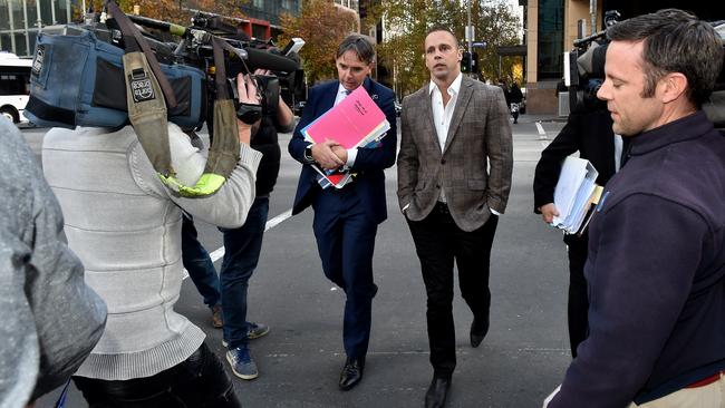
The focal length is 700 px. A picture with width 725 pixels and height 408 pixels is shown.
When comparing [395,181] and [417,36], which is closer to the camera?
[395,181]

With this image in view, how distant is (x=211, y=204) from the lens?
2.19 metres

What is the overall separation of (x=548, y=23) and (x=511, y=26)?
75.8ft

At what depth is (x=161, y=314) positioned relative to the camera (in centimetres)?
226

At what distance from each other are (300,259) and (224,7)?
35.7 meters

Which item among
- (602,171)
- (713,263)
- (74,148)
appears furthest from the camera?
(602,171)

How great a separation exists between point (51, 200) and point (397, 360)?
350 centimetres

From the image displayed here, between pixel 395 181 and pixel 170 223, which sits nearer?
pixel 170 223

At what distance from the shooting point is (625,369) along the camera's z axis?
5.08 ft

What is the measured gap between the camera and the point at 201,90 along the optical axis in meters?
2.21

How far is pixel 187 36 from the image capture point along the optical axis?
2.42 meters

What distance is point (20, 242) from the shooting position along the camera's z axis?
3.43 ft

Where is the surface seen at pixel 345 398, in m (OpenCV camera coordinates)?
(-0.10, 1.09, 3.93)

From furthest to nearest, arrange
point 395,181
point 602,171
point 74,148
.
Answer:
point 395,181, point 602,171, point 74,148

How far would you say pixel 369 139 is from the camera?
4074mm

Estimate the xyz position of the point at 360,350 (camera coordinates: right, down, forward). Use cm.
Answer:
(-1, 87, 415)

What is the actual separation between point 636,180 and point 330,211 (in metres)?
2.69

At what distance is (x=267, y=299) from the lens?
5.72m

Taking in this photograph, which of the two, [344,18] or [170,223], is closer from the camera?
[170,223]

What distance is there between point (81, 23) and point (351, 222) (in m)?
2.09

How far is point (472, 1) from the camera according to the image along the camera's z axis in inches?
1992

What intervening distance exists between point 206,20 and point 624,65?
160 centimetres

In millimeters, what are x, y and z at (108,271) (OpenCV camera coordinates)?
(-784, 209, 2164)
